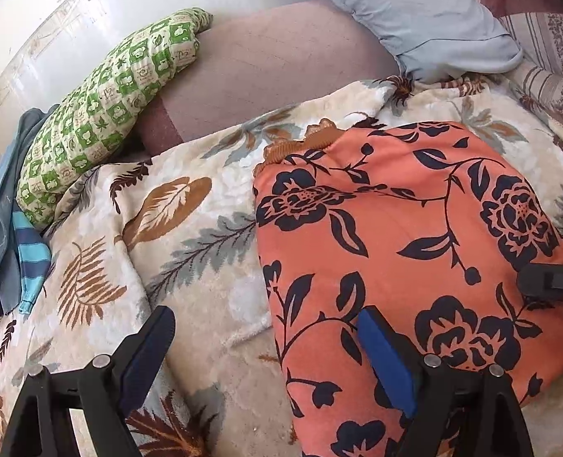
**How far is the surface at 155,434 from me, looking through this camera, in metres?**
approx. 0.126 m

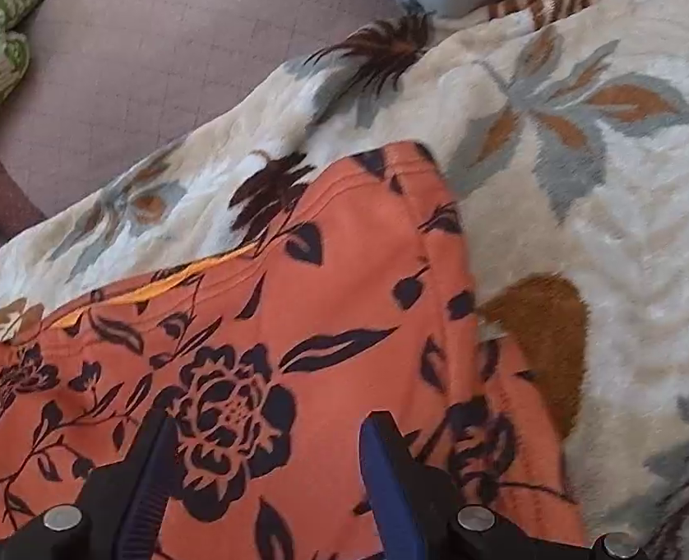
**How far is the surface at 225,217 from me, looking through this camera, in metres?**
approx. 0.302 m

